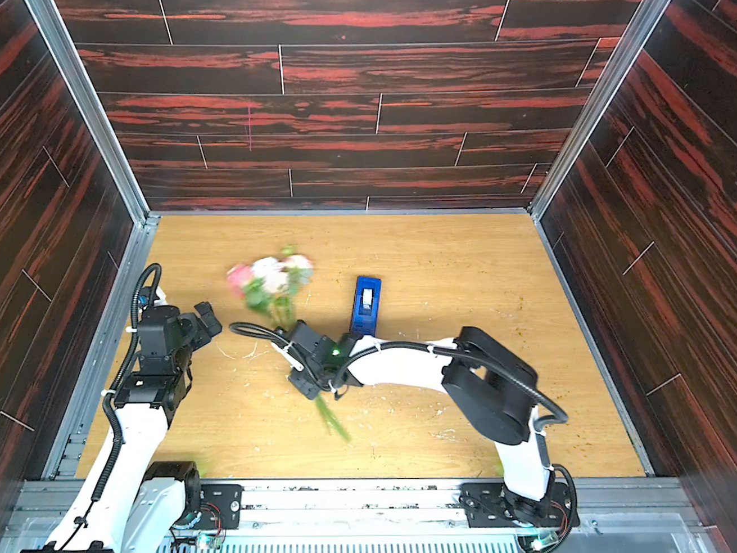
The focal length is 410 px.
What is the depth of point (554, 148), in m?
1.081
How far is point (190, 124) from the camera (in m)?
1.006
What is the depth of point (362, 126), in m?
1.015
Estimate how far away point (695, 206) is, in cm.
72.4
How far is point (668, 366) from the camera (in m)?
0.785
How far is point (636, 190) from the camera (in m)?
0.857
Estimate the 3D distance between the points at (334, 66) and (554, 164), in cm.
65.9
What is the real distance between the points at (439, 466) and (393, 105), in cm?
77.9
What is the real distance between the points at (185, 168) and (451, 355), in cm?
86.2
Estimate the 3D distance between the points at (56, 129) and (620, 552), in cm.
134.5
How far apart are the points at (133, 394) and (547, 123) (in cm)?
105.8
